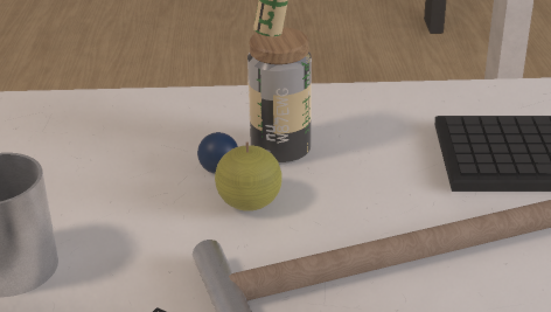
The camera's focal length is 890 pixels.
> From where this photo was taken, how far away is the hammer at x=355, y=261? Reply in plain English.
About 76.6 cm.
> quick check: the mug at x=2, y=230 or the ball at x=214, y=150 closer to cam? Reply in plain English.
That's the mug.
> Any idea how far the mug at x=2, y=230 is from the spot at x=382, y=62? Reply in plain English.
It comes to 199.3 cm.
